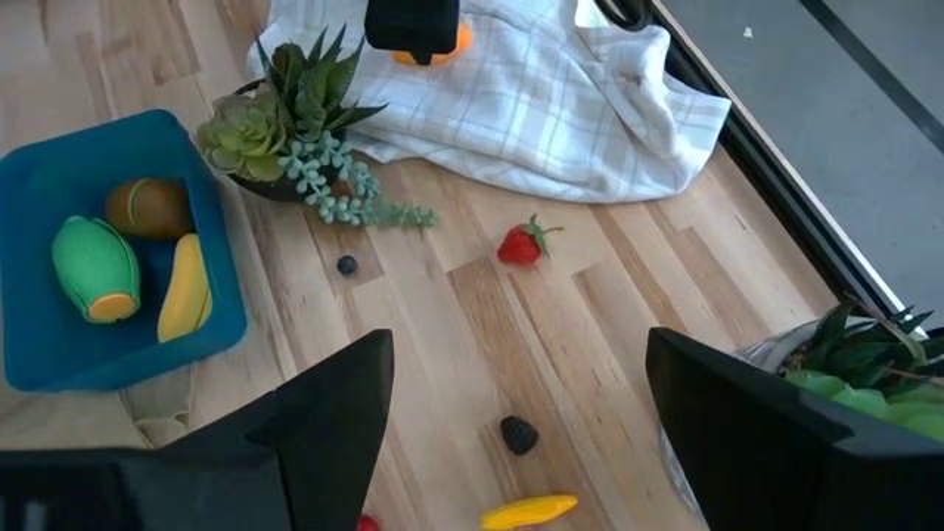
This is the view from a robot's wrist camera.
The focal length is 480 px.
quick one: wrist camera frame, up or down for the fingers to point at the dark berry near <516, 434>
1) up 2) down
2
Distance the end effector must still advance to draw level with the dark berry near <516, 434>?
1) 0.17m 2) 0.33m
1
0.46m forward along the gripper axis — would that still leave it short of the strawberry near <518, 244>?
1) No 2) Yes
1
